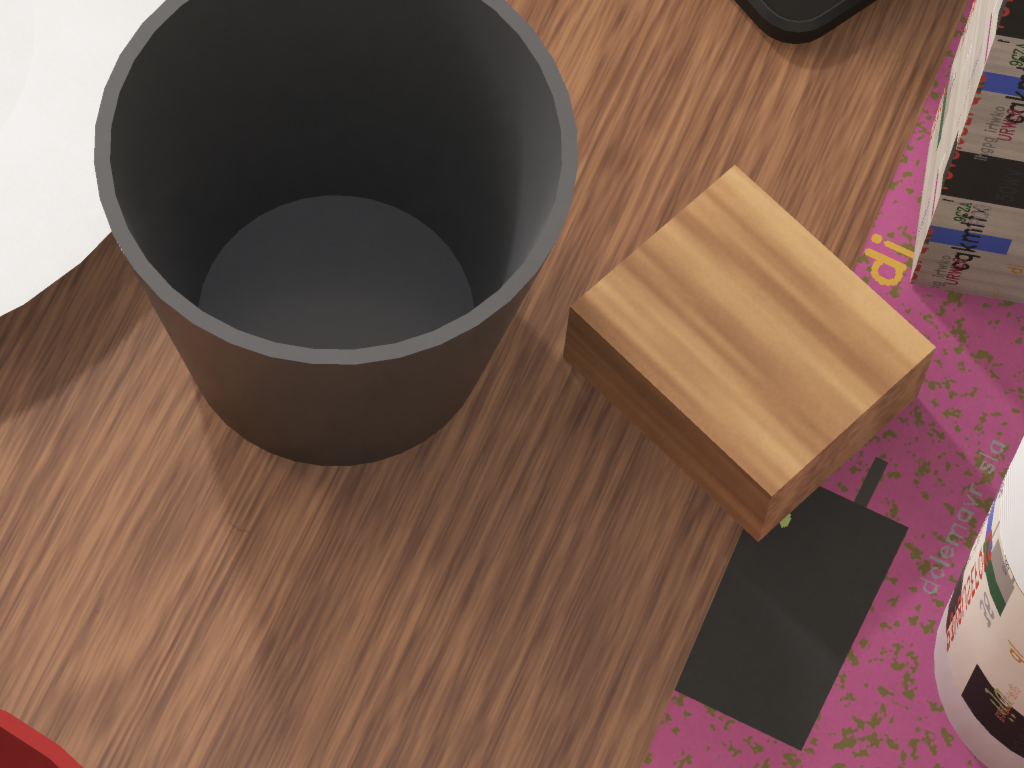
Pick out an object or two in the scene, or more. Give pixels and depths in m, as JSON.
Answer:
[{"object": "block", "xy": [746, 351], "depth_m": 0.679}]

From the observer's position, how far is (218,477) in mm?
688

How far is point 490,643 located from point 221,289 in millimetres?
94

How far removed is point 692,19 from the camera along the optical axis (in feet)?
2.42

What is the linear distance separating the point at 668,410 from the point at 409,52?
0.09 metres

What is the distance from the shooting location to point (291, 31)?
2.190 feet

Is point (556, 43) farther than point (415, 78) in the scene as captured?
Yes

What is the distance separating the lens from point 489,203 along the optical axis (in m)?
0.68

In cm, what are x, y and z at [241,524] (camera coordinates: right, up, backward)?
(-5.4, -2.8, -68.4)

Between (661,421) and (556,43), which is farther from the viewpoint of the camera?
(556,43)

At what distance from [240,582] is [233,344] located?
7.9 cm

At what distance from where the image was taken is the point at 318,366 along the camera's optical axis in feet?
2.02

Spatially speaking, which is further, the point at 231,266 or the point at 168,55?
the point at 231,266

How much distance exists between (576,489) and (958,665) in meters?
0.09

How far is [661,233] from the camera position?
0.69 meters

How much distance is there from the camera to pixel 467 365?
0.65 meters

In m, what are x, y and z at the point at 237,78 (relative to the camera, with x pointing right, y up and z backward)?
(-0.054, 0.060, -0.671)

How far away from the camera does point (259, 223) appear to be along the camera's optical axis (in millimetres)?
708
